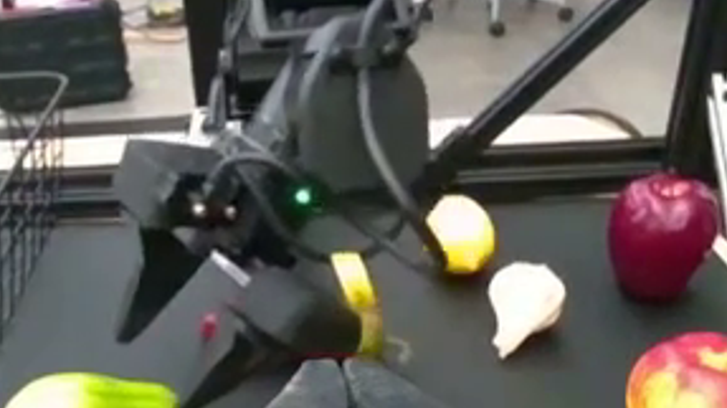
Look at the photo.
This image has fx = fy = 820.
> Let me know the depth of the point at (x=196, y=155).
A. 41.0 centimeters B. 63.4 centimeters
A.
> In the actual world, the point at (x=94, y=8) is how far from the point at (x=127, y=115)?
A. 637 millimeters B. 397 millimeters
B.
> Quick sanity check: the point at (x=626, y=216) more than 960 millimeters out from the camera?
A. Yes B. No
B.
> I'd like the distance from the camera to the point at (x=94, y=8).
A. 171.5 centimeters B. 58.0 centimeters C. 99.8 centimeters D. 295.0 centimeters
D.
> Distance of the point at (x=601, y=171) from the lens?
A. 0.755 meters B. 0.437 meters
A.
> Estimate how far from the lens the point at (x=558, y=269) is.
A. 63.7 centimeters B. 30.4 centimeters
A.
